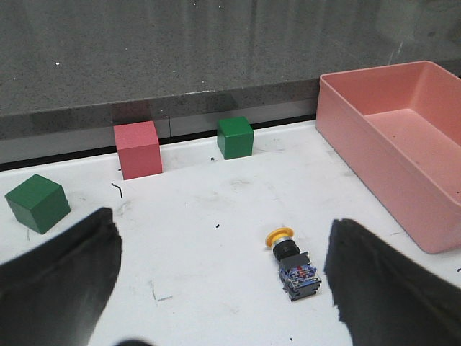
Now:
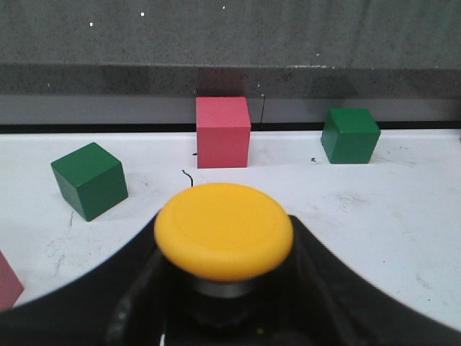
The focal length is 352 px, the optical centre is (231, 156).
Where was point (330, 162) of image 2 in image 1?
[225, 159]
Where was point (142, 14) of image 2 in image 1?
[57, 63]
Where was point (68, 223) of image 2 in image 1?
[26, 238]
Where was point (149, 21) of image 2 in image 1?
[65, 69]
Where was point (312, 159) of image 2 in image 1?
[212, 158]
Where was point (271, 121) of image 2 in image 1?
[177, 135]
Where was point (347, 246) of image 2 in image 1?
[237, 215]
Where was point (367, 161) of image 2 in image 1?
[250, 154]
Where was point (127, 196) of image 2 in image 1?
[70, 210]
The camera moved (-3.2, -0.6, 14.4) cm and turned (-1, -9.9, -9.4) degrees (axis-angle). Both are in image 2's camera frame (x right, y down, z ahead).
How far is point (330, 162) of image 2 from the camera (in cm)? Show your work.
Match in image 1: (225, 159)
Lens distortion: small
Without the rotation = (225, 159) rotated by (1, 9.9, 9.4) degrees = (286, 157)
Parallax in x = 286 - 330 = -44 px
Pixels from centre = 286 - 231 = 55 px
Depth = (focal length * move right - pixels from centre * move ahead) / parallax = (352 * (-3.2) - 55 * 14.4) / (-44) = (-1126.4 - 792) / (-44) = -1918.4 / (-44) = 43.6 cm
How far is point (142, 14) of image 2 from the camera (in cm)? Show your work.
Match in image 1: (57, 63)
Lens distortion: small
Without the rotation = (57, 63) rotated by (1, 9.9, 9.4) degrees = (143, 42)
Parallax in y = 42 - 14 = 28 px
Pixels from centre = 42 - 156 = -114 px
Depth = (focal length * move down - pixels from centre * move ahead) / parallax = (352 * (-0.6) - (-114) * 14.4) / 28 = (-211.2 - (-1641.6)) / 28 = 1430.4 / 28 = 51.1 cm
